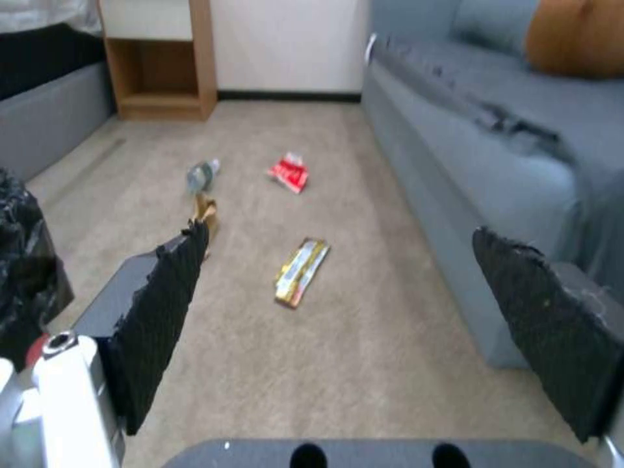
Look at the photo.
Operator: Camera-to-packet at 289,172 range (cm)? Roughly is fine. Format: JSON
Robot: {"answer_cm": 107}
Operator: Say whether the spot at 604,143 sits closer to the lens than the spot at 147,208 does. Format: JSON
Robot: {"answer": true}
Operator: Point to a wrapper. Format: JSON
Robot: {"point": [301, 271]}
